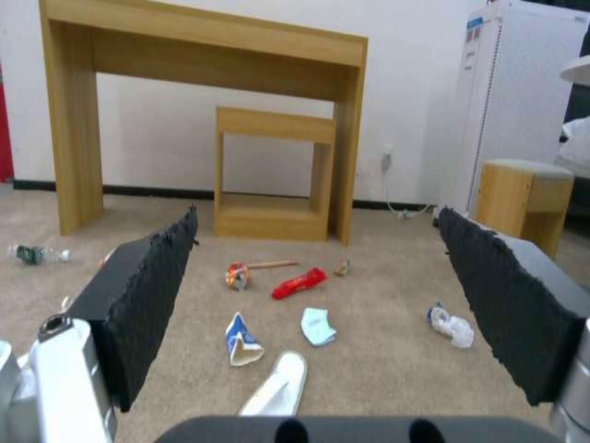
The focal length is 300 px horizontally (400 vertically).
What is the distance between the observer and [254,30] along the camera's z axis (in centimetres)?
129.0

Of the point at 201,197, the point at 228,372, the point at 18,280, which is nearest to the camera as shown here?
the point at 228,372

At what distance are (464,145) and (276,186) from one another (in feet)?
3.957

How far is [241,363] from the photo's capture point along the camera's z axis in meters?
0.760

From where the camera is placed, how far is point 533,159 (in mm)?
1715

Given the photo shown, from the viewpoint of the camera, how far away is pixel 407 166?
7.298ft

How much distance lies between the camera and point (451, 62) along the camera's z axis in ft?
6.946

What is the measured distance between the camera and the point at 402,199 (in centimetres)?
227.1

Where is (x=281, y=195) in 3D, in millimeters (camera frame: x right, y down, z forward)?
(-92, -134, 2081)

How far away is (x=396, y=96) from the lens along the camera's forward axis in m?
2.105

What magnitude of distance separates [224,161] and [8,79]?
1.246 meters

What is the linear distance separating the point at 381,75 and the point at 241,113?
3.826 ft

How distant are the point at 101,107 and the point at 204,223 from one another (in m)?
0.908

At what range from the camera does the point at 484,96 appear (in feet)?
5.306

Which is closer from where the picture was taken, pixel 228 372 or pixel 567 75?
pixel 228 372

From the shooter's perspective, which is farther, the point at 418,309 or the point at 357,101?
the point at 357,101

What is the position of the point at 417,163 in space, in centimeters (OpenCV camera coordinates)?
(94.2, -32.9, 223.3)

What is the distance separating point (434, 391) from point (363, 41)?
115.0 cm

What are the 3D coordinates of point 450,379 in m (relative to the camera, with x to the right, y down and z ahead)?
(0.430, 0.328, 0.798)

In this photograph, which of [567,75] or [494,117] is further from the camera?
[494,117]

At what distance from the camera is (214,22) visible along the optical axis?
1251mm

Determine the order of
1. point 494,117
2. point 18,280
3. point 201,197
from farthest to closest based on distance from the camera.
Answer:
point 201,197, point 494,117, point 18,280

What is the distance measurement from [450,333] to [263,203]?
3.521ft
